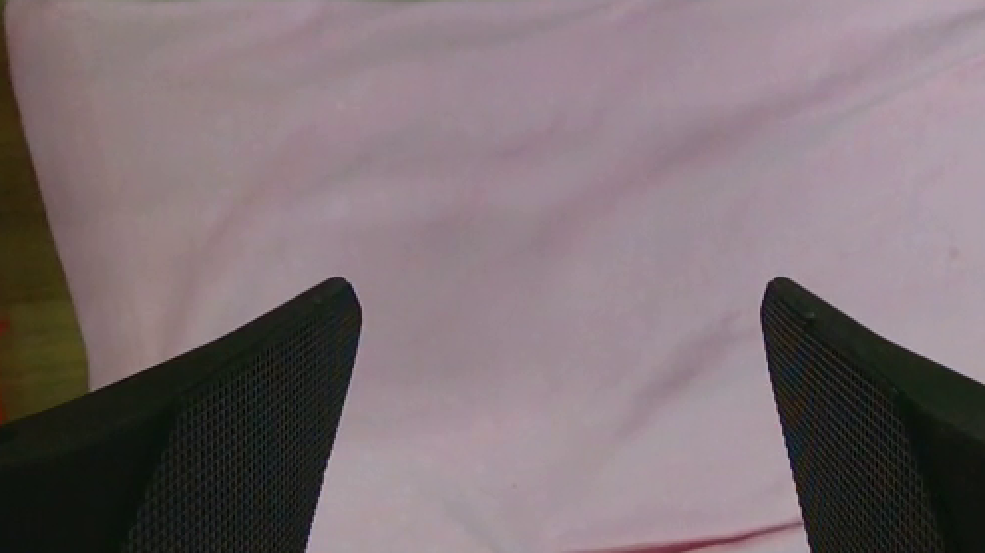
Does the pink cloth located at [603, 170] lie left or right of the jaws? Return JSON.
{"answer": "right"}

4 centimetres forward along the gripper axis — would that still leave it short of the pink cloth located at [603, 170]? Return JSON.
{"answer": true}

